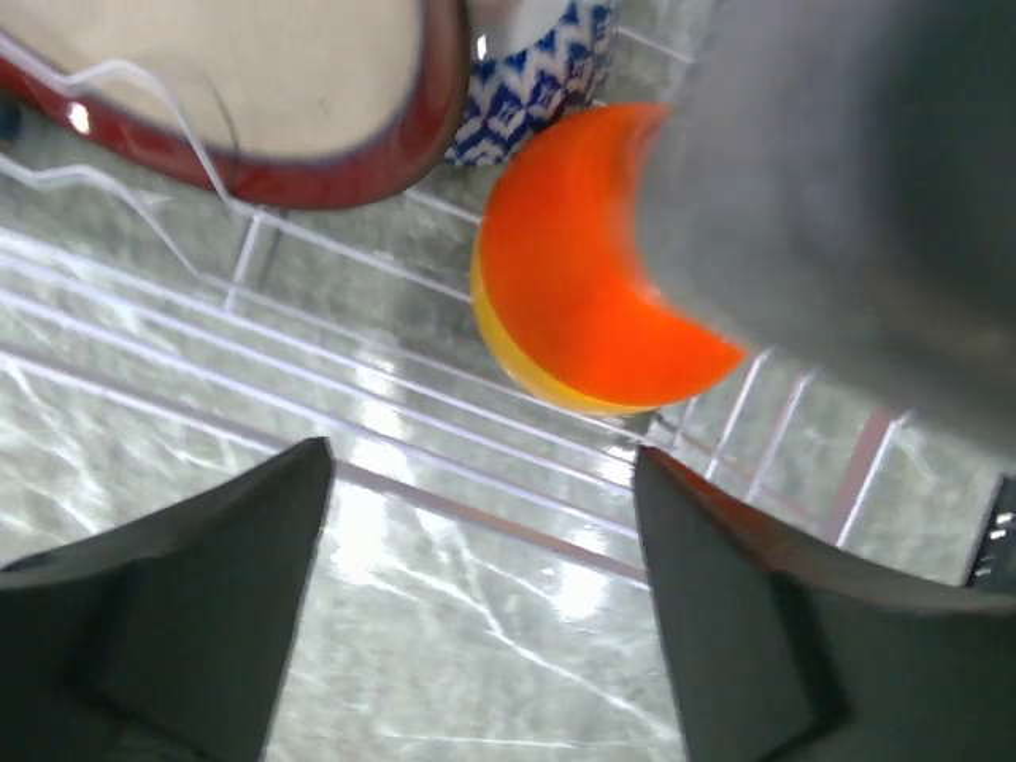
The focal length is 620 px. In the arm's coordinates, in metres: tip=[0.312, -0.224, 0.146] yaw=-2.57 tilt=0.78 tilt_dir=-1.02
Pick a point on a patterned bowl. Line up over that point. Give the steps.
Patterned bowl: at (534, 80)
Going straight down, the gripper lands at: (490, 393)
Error right in the image ≈ 0.015 m
Error up in the image ≈ 0.113 m
Image right, in the arm's axes = (cos(yaw), sin(yaw)) = (cos(-2.57), sin(-2.57)) = (-0.841, -0.541)
Image up, in the arm's axes = (-sin(yaw), cos(yaw)) = (0.541, -0.841)
Move = error right * image right + error up * image up = 0.015 * (-0.841, -0.541) + 0.113 * (0.541, -0.841) = (0.049, -0.103) m
Goal = tip + move = (0.312, -0.224) + (0.049, -0.103) = (0.361, -0.327) m
Distance to move = sqrt(0.049^2 + (-0.103)^2) = 0.114 m
Lined up to begin with (within 0.02 m)? 0.114 >= 0.02, so no
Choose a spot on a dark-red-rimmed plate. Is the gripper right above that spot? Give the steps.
Dark-red-rimmed plate: at (323, 103)
Going straight down, the gripper lands at: (490, 393)
Error right in the image ≈ -0.052 m
Error up in the image ≈ 0.100 m
Image right, in the arm's axes = (cos(yaw), sin(yaw)) = (cos(-2.57), sin(-2.57)) = (-0.841, -0.541)
Image up, in the arm's axes = (-sin(yaw), cos(yaw)) = (0.541, -0.841)
Move = error right * image right + error up * image up = -0.052 * (-0.841, -0.541) + 0.100 * (0.541, -0.841) = (0.098, -0.056) m
Goal = tip + move = (0.312, -0.224) + (0.098, -0.056) = (0.410, -0.280) m
Distance to move = sqrt(0.098^2 + (-0.056)^2) = 0.113 m
Lined up (within 0.02 m)? 0.113 >= 0.02, so no
